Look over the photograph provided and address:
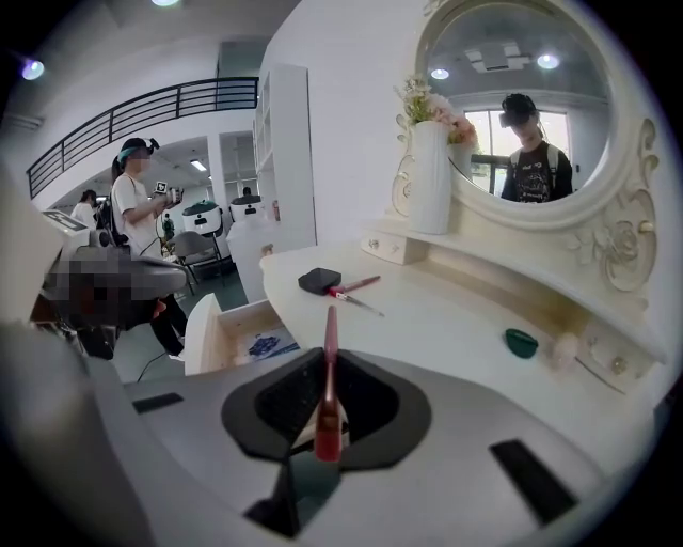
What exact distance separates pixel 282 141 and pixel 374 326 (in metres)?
1.121

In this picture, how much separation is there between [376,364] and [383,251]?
0.372 m

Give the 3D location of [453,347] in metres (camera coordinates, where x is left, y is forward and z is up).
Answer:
(-0.153, 0.166, -0.095)

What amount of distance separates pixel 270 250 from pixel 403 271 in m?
0.852

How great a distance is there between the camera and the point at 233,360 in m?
0.301

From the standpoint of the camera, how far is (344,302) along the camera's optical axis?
0.878 feet

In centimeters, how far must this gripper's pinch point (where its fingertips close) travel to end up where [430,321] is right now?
18.8

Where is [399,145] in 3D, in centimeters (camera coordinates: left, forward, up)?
(-19.9, 38.5, 37.8)

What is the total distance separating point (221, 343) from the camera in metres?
0.296

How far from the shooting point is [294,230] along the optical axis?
3.509ft

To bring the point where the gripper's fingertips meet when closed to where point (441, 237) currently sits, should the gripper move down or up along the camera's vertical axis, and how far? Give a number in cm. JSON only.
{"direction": "up", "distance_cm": 12.7}

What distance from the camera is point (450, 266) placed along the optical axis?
0.366 m

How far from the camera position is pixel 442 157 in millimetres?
246

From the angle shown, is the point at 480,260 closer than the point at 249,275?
Yes

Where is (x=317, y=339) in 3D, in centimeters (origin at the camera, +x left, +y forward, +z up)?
(2.0, 20.4, -8.8)

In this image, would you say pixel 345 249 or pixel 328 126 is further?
pixel 328 126

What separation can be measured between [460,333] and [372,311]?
5.26 inches

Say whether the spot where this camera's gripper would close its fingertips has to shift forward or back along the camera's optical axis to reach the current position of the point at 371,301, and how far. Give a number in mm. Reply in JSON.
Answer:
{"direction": "forward", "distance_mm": 161}

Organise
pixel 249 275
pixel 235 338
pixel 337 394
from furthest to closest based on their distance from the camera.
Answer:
1. pixel 249 275
2. pixel 235 338
3. pixel 337 394

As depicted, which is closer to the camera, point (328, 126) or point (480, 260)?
point (480, 260)

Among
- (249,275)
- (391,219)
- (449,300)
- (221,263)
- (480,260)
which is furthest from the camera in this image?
(221,263)

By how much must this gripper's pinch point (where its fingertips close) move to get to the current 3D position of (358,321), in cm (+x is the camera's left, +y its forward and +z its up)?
(-4.4, 12.2, -1.7)

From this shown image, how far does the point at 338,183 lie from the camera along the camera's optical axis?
746mm

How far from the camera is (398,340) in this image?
0.191 metres

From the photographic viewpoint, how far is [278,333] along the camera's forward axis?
37.2 cm

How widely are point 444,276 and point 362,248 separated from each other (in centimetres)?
25.4

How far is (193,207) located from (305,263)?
7.945 ft
